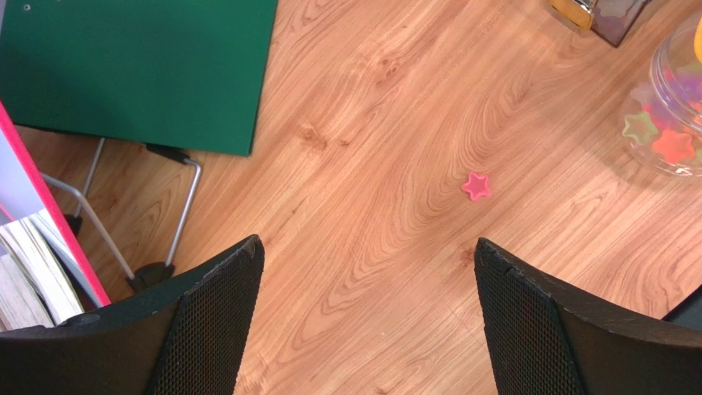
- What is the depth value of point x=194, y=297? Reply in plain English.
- Around 9.3 cm.
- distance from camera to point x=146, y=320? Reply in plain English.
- Close to 7.6 cm.
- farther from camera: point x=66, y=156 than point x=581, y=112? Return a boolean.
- true
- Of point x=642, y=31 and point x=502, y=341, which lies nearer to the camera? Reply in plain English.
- Point x=502, y=341 is nearer the lens.
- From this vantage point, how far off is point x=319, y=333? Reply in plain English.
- Maybe 34.9 cm.
